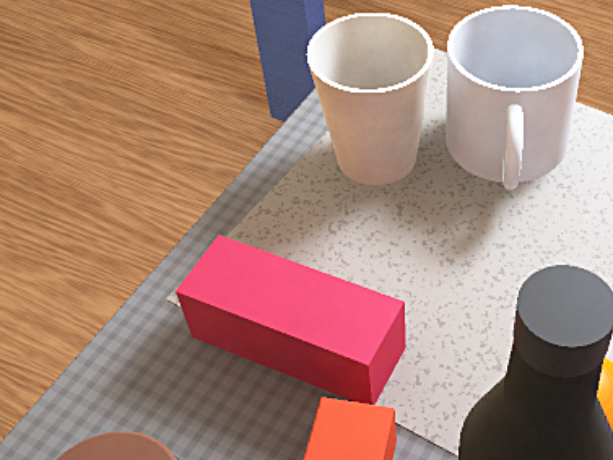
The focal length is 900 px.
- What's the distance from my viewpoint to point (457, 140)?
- 60 centimeters
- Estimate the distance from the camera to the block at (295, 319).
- 49 centimeters
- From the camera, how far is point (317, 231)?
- 59 centimeters
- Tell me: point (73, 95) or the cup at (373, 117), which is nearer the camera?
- The cup at (373, 117)
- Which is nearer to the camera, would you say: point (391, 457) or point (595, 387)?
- Point (595, 387)
